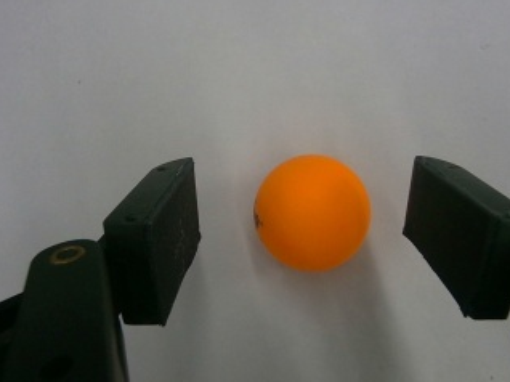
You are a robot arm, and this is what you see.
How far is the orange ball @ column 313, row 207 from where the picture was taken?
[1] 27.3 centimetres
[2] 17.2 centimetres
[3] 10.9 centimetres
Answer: 3
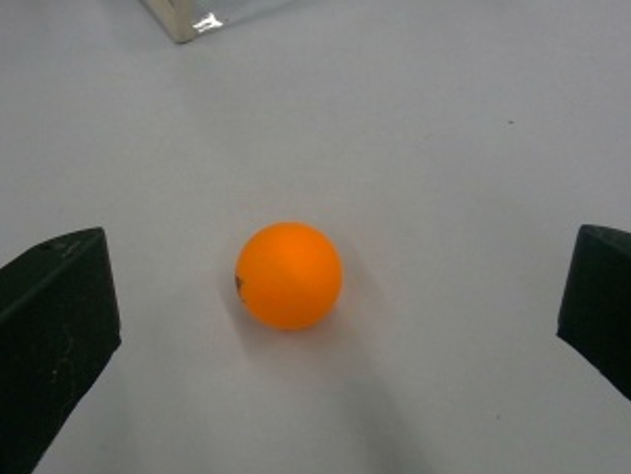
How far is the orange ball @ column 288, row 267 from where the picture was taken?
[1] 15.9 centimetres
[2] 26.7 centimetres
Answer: 1
